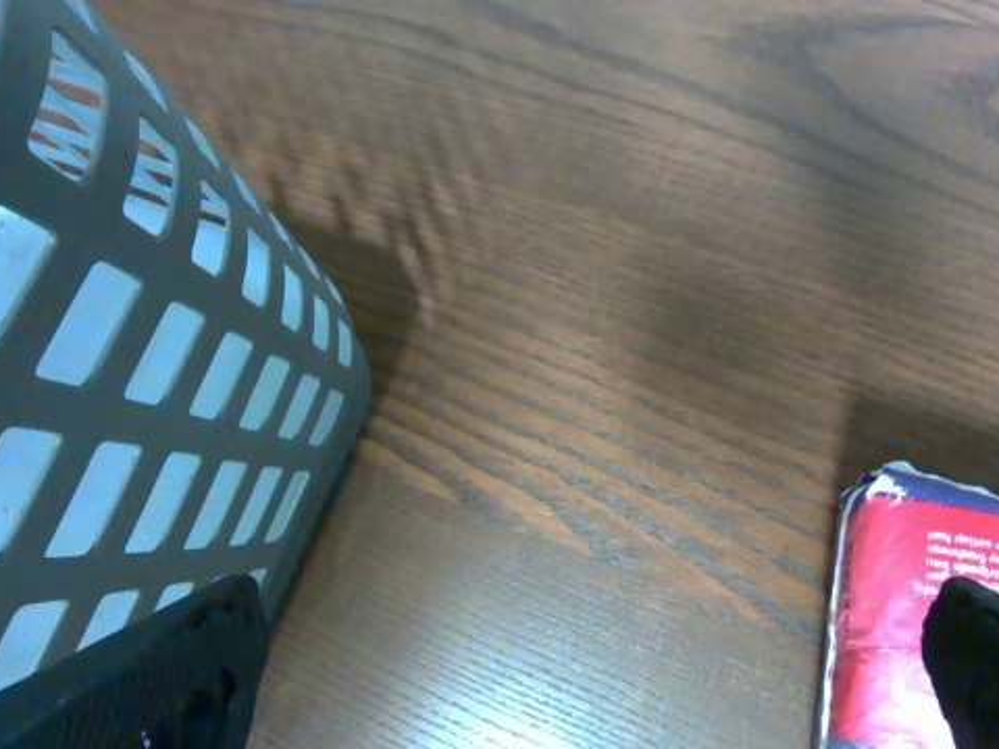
(1) Vertically, in the gripper's view, how far is the large grey plastic basket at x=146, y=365 from the jaws' center line? Use centimeters.
Solution: Moving 0.8 cm up aligns it.
(2) How far forward, along the gripper's axis, is the large grey plastic basket from the tips of the jaws? Use centimeters.
Solution: Roughly 6.5 cm.
(3) What direction, left or right, puts the gripper in line with the large grey plastic basket?
Solution: Confirmed: left.
